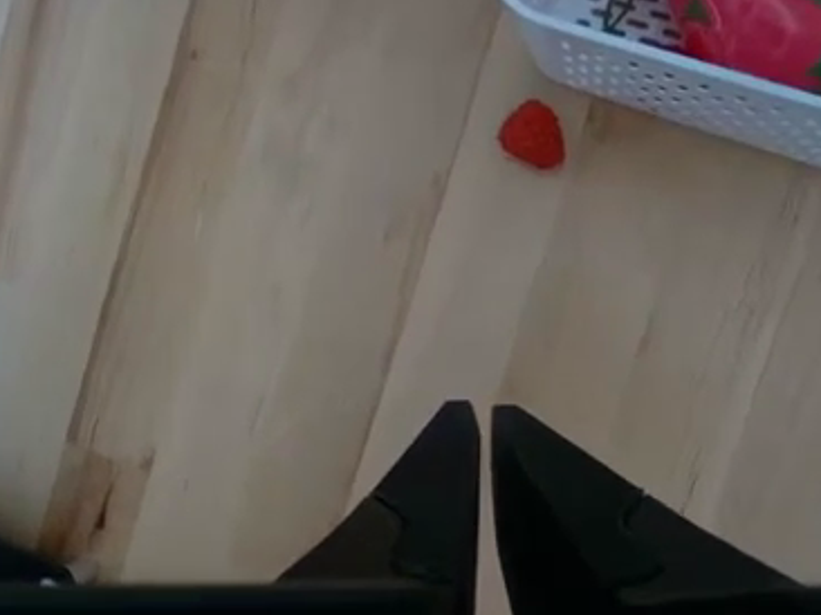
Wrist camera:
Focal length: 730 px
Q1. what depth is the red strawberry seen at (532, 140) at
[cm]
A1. Estimated at 28.5 centimetres.

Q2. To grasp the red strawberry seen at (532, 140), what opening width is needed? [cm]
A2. About 2.8 centimetres.

